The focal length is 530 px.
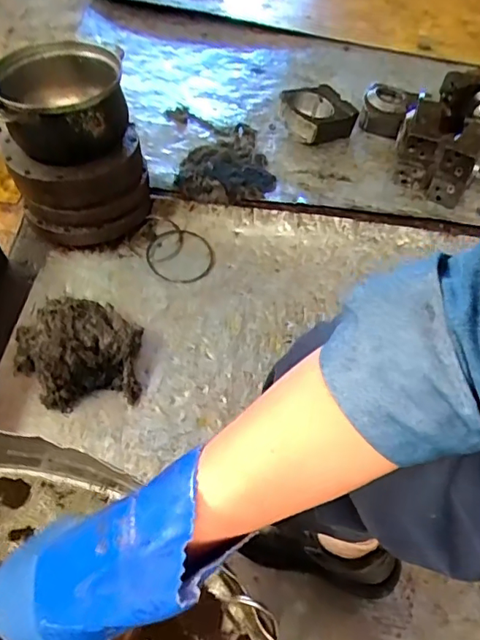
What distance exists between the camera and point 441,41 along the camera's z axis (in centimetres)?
121.5

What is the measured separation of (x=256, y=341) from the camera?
927 mm

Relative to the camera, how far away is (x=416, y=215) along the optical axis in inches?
41.51

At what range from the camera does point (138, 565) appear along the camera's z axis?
271 mm

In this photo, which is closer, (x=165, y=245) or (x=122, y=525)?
(x=122, y=525)

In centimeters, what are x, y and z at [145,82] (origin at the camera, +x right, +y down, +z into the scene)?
(-24.2, -60.5, 138.3)

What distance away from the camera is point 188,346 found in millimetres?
922

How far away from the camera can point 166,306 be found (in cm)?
95.3

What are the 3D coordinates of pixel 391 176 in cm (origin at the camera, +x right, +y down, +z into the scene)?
(32.1, -30.4, 112.6)

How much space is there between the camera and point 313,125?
112.6 centimetres

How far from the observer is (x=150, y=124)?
1.26 m

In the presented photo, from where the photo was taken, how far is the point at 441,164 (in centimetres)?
107.1

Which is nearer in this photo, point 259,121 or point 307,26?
point 259,121

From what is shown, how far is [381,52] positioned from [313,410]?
117.7 cm

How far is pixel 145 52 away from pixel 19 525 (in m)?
1.35

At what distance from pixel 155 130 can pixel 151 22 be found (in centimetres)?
53.0

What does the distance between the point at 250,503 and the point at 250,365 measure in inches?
24.05

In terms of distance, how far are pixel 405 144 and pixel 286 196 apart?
27.7cm

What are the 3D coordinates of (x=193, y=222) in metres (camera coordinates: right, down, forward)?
(-0.091, -0.190, 1.047)

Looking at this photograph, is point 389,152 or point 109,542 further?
point 389,152

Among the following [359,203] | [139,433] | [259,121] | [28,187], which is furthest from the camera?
[259,121]

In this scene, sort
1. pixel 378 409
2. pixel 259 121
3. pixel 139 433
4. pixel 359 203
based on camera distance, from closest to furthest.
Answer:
pixel 378 409 < pixel 139 433 < pixel 359 203 < pixel 259 121

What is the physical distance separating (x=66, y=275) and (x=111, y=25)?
0.96 meters
